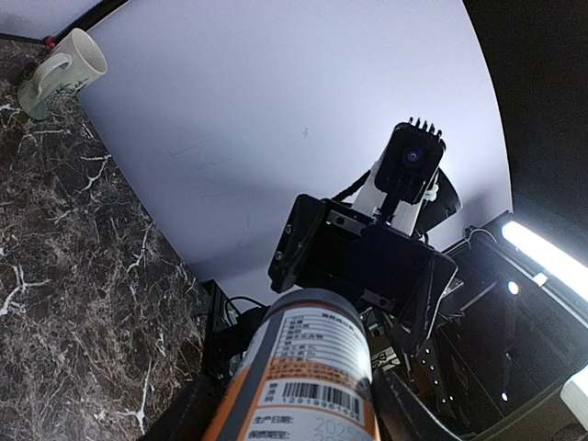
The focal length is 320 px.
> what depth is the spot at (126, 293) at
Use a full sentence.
The distance from the camera to the spot at (126, 293) is 0.447 m.
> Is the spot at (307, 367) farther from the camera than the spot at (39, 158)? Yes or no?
no
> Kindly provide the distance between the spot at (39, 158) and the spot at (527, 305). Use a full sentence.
The direct distance between the spot at (39, 158) and the spot at (527, 305) works out to 4.523 m.
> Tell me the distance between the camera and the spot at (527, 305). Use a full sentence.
The depth of the spot at (527, 305) is 3.083 m.
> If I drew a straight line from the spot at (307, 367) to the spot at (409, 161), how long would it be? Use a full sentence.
The distance from the spot at (307, 367) to the spot at (409, 161) is 0.156 m.
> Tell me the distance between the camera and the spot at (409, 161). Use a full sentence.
The z-distance from the camera to the spot at (409, 161) is 0.194 m.
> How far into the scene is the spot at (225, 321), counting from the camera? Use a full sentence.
The scene depth at the spot at (225, 321) is 0.744 m.
